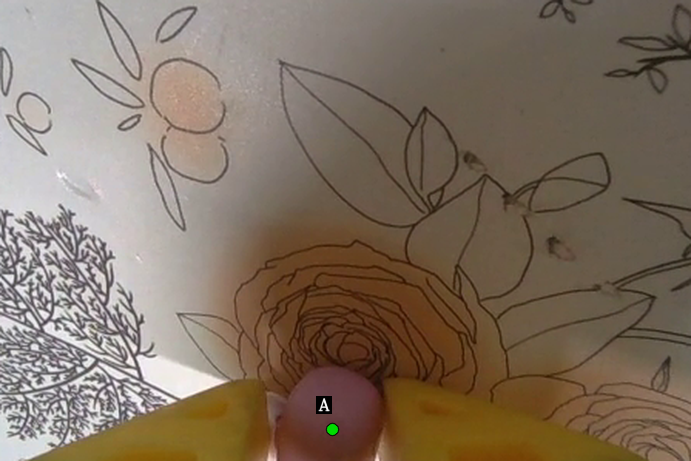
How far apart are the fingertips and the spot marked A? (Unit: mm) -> 8mm.
